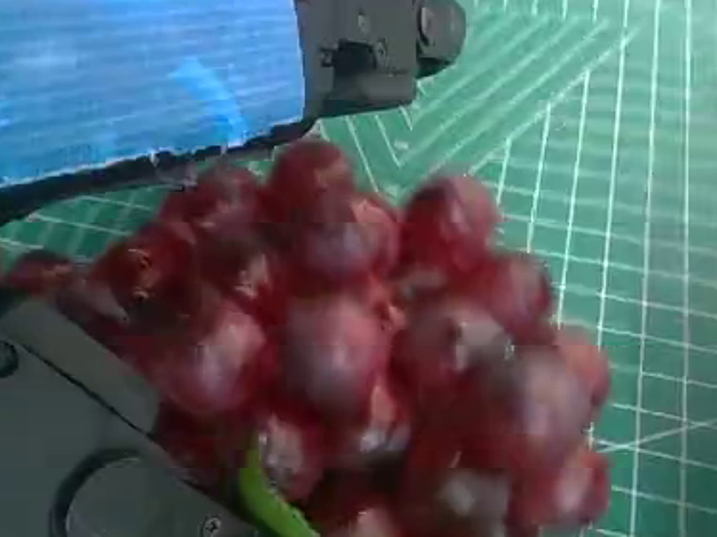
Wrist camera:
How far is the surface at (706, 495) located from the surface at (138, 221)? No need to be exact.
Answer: 15 cm.
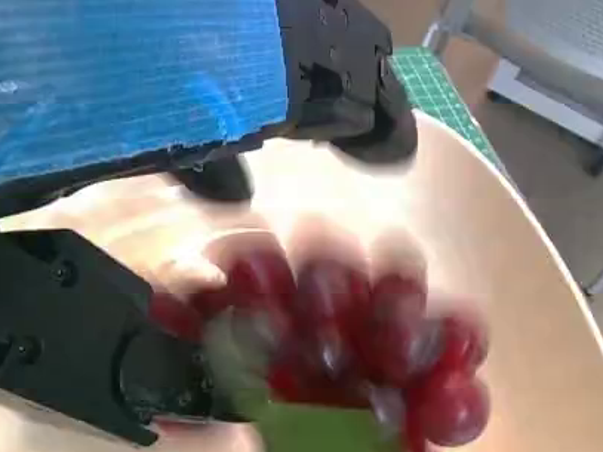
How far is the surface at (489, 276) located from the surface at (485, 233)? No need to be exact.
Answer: 2 cm.
